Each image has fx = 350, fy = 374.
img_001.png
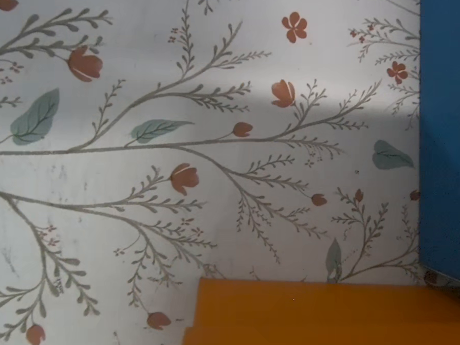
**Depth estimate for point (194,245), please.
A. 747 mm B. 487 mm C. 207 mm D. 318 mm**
C

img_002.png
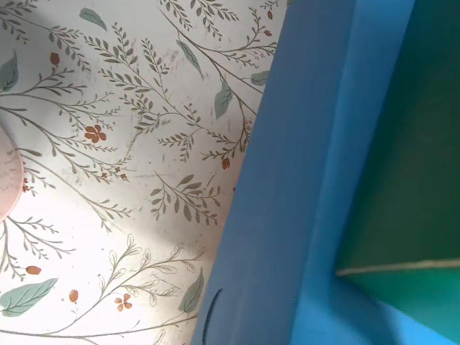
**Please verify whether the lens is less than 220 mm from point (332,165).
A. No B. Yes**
B

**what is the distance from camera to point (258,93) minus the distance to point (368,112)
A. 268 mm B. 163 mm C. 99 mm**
A

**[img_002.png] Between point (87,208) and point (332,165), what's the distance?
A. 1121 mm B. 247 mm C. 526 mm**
B

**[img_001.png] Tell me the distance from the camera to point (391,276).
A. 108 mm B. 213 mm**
B

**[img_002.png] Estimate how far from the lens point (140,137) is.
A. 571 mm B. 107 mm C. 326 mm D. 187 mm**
C

